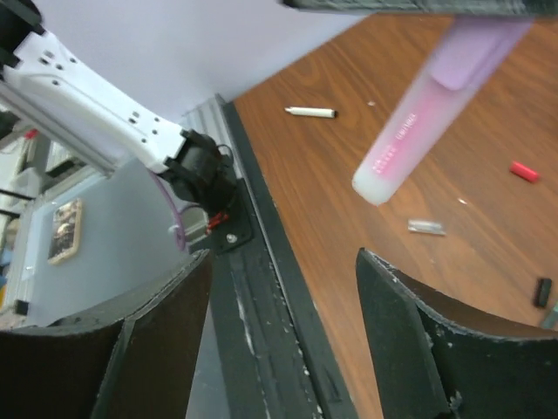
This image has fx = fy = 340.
(1) Is the spot at pixel (117, 374) or is the spot at pixel (174, 45) the farther one from the camera? Answer in a sentence.
Solution: That's the spot at pixel (174, 45).
(2) So how far away from us is the spot at pixel (324, 120) in this picture? Answer in a sentence.
Solution: I'd say 596 mm.
(3) Camera-to-spot at pixel (31, 147) range? Tell me briefly.
Solution: 2999 mm, roughly.
(4) I want the one farther from the camera, the spot at pixel (248, 307) or the spot at pixel (31, 166). Answer in a sentence.
Solution: The spot at pixel (31, 166) is farther.
(5) Let me check the distance from the spot at pixel (31, 147) to the spot at pixel (31, 166). Tell me briefly.
Solution: About 235 mm, straight-line.
(6) Find the real distance, not the image one, between the spot at pixel (324, 120) and the spot at pixel (248, 307). Tell me briefly.
Solution: Somewhere around 339 mm.
(7) depth from camera for the spot at pixel (388, 365)
Tell me briefly.
Solution: 102 mm from the camera.
(8) Please give distance of the spot at pixel (117, 374) from the spot at pixel (174, 45). Tell me briefly.
Solution: Around 709 mm, point to point.
